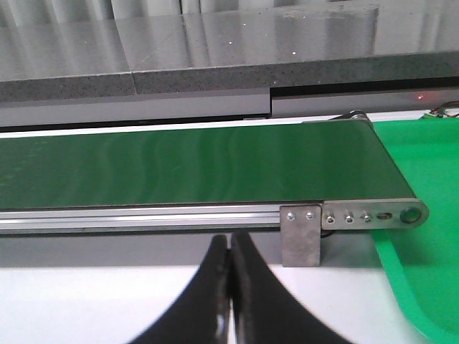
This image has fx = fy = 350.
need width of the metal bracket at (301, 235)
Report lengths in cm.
3

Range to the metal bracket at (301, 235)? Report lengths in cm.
30

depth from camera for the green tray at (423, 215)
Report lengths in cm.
27

